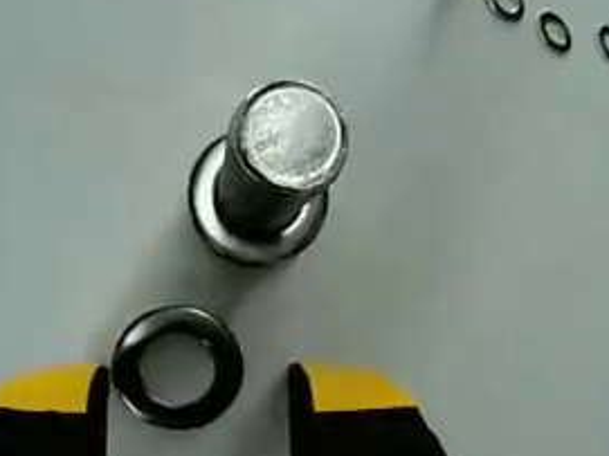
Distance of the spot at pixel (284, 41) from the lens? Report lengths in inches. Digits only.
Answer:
5.7
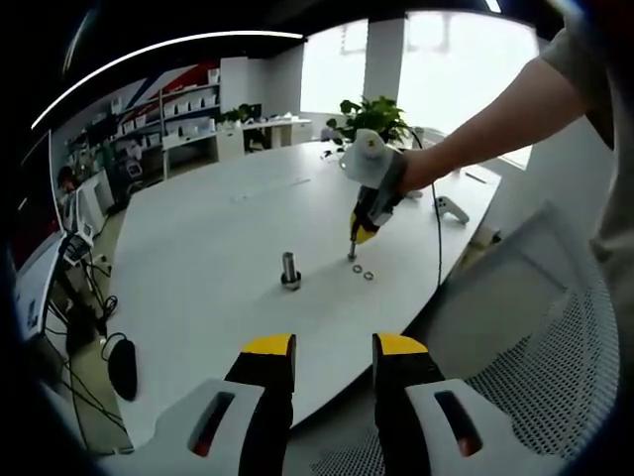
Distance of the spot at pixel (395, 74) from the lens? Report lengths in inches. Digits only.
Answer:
80.1
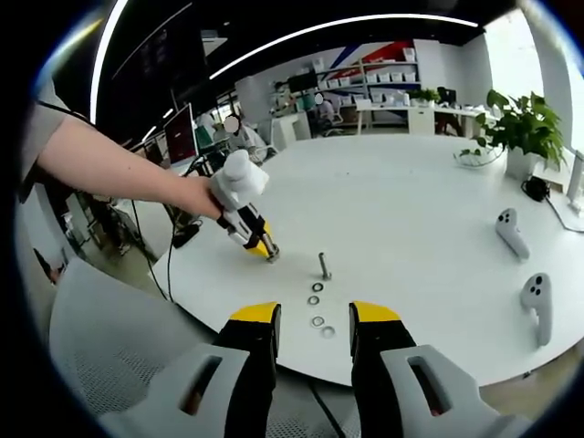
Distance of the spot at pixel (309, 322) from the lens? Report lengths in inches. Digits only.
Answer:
10.3
